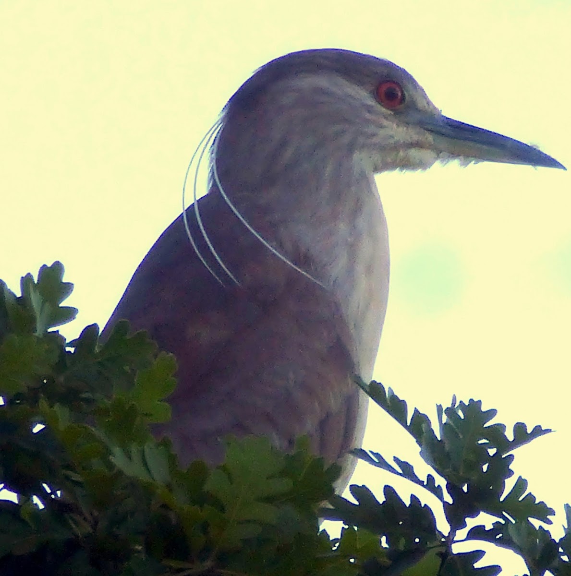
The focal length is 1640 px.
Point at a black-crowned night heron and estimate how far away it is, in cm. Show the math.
Position in the image: (293, 250)
Edges: (200, 457), (380, 60)
Span in pixels = sqrt((380 - 200)^2 + (457 - 60)^2) = 436 px
Physical span ≈ 22.0 cm
Distance from the camera = focal length * physical span / span in pixels = 1640 * 22.0 / 436 = 82.8 cm
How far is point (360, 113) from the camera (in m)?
0.91
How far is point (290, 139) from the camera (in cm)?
88.9
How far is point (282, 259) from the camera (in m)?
0.81
